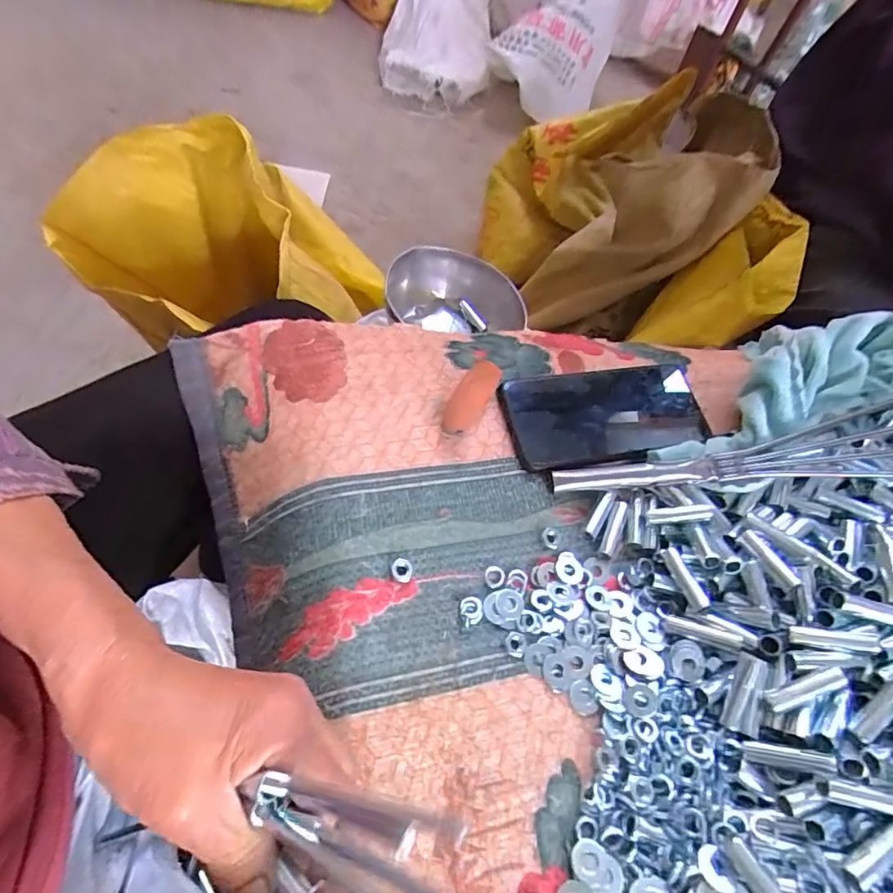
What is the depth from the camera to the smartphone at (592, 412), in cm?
40.4
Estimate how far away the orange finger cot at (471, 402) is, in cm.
38.8
